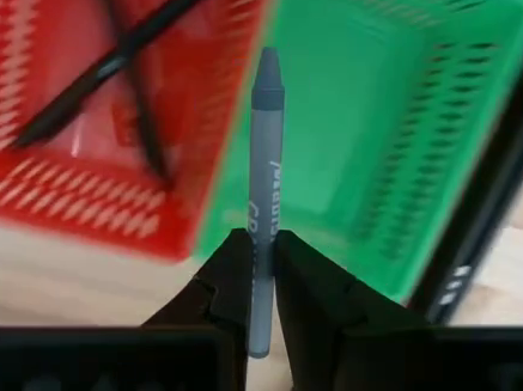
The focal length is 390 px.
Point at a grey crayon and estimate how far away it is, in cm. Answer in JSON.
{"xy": [268, 93], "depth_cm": 8.8}
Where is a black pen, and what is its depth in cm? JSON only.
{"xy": [62, 109], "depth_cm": 19.8}
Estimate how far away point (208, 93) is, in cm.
19.3
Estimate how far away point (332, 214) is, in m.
0.239
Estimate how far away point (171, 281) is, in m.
0.244
